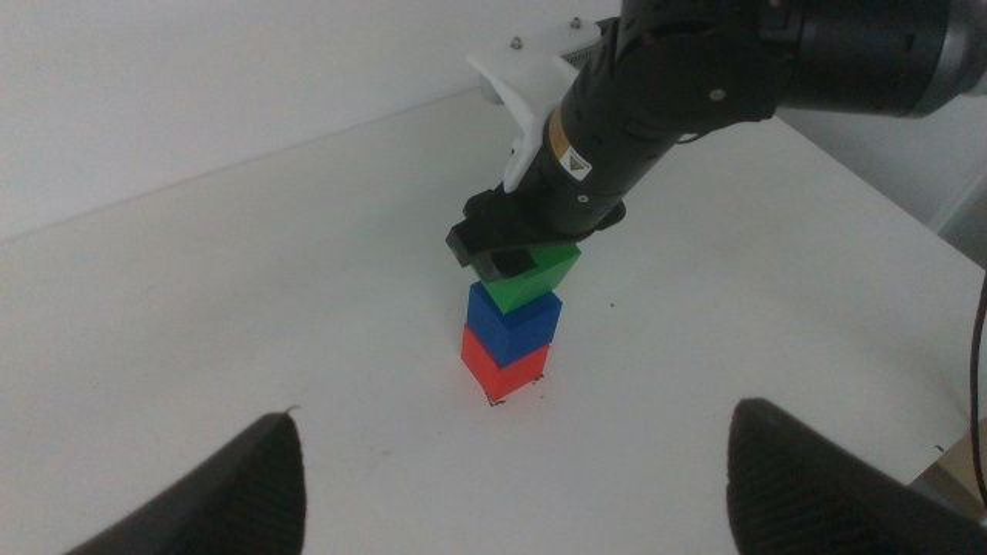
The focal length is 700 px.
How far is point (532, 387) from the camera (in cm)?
58.4
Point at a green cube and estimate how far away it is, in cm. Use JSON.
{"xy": [512, 292], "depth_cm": 46.7}
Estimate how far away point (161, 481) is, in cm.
50.8
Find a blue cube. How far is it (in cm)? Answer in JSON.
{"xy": [515, 332], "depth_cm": 49.9}
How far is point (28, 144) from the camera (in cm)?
59.0
